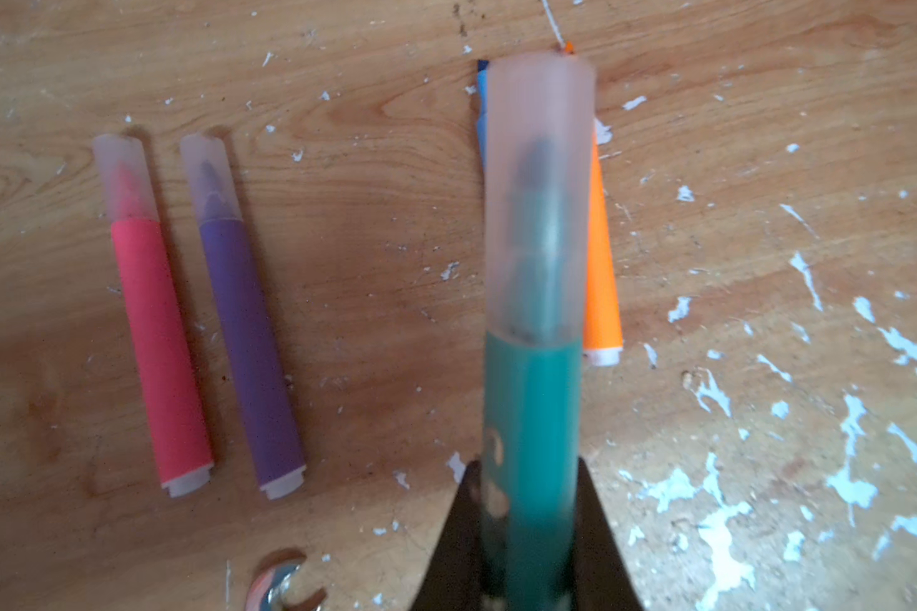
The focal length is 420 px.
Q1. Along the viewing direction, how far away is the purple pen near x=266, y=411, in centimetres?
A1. About 15.2 centimetres

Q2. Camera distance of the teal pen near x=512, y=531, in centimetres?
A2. About 6.0 centimetres

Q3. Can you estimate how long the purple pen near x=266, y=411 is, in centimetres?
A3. About 13.6 centimetres

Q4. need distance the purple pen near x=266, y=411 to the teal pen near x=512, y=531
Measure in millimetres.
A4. About 130 millimetres

